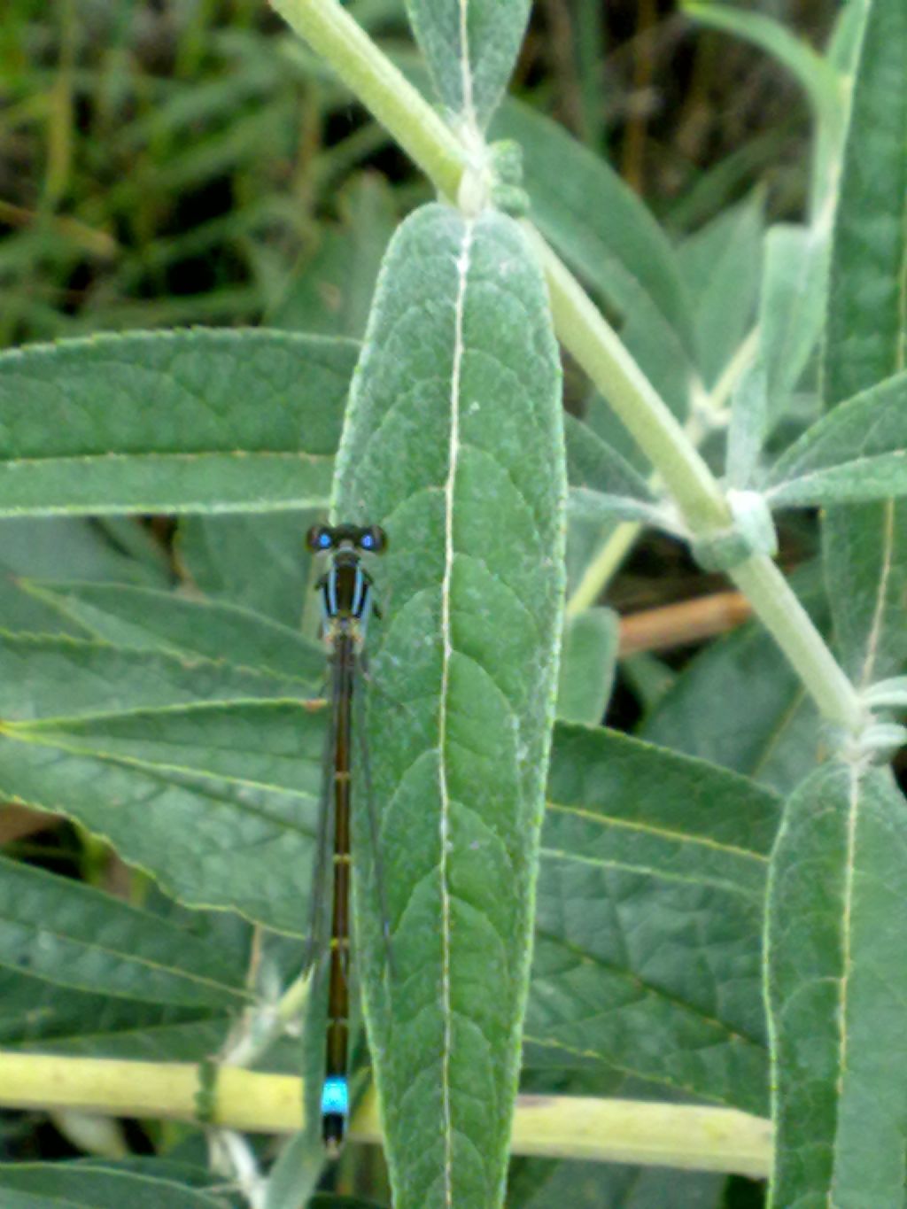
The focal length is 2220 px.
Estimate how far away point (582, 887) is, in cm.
11.0
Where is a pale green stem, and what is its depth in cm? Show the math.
Location: (800, 641)
Endpoints: (747, 561), (859, 729)
Size in pixels = √((859 - 747)² + (729 - 561)²) = 202 px
Physical size ≈ 1.0 cm
Depth = focal length × physical size / size in pixels = 2220 × 1.0 / 202 = 11.0 cm
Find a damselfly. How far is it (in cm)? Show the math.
Location: (344, 660)
Endpoints: (335, 1153), (344, 525)
Size in pixels = √((344 - 335)² + (1153 - 525)²) = 628 px
Physical size ≈ 3.1 cm
Depth = focal length × physical size / size in pixels = 2220 × 3.1 / 628 = 11.0 cm
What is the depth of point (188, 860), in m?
0.11
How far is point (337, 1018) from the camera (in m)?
0.11
